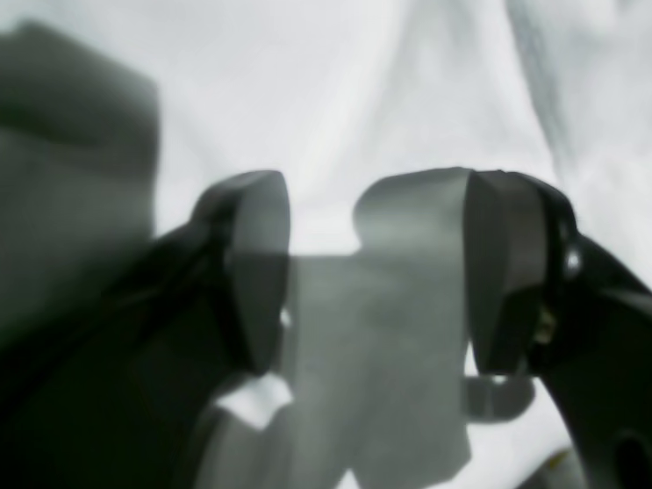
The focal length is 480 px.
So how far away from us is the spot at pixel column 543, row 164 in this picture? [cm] 12.7
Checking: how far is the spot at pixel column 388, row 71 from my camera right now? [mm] 122
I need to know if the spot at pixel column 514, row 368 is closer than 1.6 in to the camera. No
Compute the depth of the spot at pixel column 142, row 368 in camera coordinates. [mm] 74
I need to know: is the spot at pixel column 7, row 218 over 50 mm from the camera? Yes
